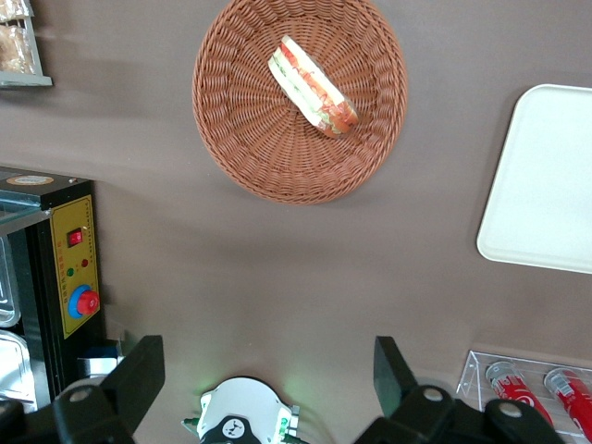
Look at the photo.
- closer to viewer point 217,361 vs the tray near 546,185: The tray near 546,185
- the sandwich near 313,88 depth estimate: 42 centimetres
